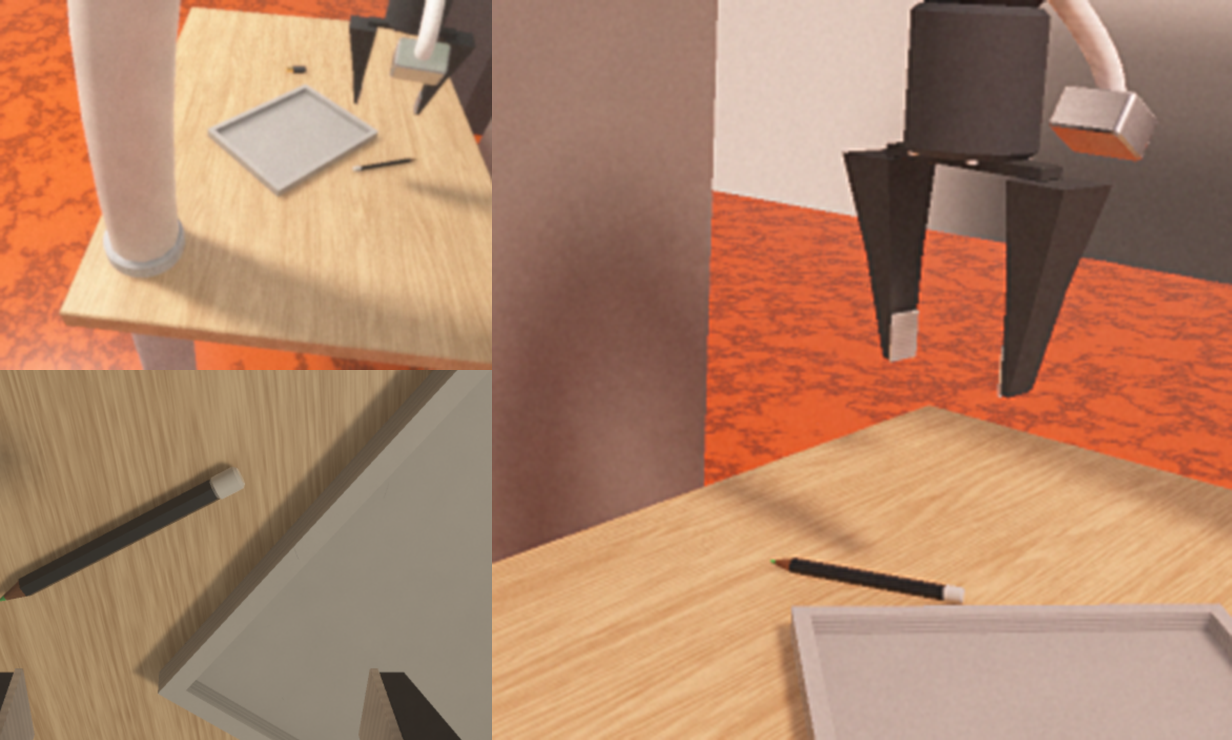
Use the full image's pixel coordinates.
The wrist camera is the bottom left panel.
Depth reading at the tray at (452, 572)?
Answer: 25.1 centimetres
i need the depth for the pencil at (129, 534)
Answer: 22.9 centimetres
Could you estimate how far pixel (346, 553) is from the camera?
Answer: 24.4 centimetres
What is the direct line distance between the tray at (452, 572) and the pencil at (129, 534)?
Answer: 11.7 centimetres
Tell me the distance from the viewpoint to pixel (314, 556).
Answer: 24.4 centimetres
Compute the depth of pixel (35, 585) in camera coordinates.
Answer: 23.6 centimetres
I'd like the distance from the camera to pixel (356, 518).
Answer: 23.8 centimetres
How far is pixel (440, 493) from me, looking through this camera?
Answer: 23.5 centimetres
